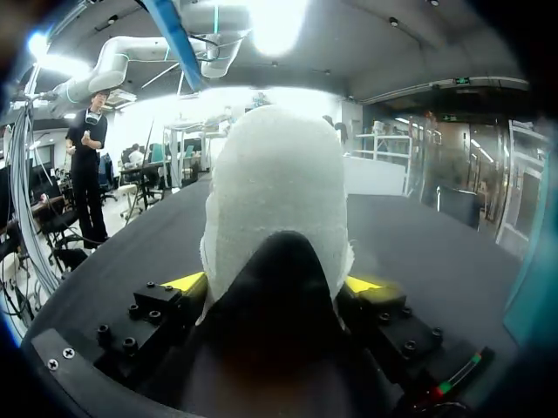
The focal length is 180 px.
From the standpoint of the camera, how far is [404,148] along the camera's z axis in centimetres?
292.2

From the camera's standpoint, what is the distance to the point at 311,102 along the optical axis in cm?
413.5

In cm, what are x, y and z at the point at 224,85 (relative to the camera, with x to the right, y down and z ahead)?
(-117.0, -304.1, 359.7)

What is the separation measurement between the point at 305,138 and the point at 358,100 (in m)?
5.603

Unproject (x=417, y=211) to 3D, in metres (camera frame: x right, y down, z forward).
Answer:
(0.349, 0.000, 0.345)

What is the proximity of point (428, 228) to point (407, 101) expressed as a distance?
16.028ft

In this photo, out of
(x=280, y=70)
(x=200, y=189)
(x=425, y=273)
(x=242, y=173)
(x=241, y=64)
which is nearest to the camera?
(x=242, y=173)

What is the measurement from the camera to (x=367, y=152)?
4.025 m

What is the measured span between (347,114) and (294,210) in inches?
216.67

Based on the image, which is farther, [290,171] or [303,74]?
[303,74]

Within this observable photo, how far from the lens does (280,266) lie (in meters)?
0.070

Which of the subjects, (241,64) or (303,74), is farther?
(303,74)

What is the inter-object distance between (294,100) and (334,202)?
15.707 feet

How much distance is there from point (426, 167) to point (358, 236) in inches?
140.52

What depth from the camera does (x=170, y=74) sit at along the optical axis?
3033mm

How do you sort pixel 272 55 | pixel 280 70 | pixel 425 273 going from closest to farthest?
pixel 425 273 < pixel 272 55 < pixel 280 70

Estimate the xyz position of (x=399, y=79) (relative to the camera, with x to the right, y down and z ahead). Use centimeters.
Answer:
(265.1, -275.1, 239.3)

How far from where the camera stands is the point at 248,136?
7.6 cm

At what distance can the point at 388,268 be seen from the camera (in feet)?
0.501

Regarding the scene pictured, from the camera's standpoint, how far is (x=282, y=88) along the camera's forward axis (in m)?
3.857

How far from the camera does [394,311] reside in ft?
0.197

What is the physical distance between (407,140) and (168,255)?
3.828 metres

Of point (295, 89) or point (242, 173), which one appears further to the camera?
point (295, 89)
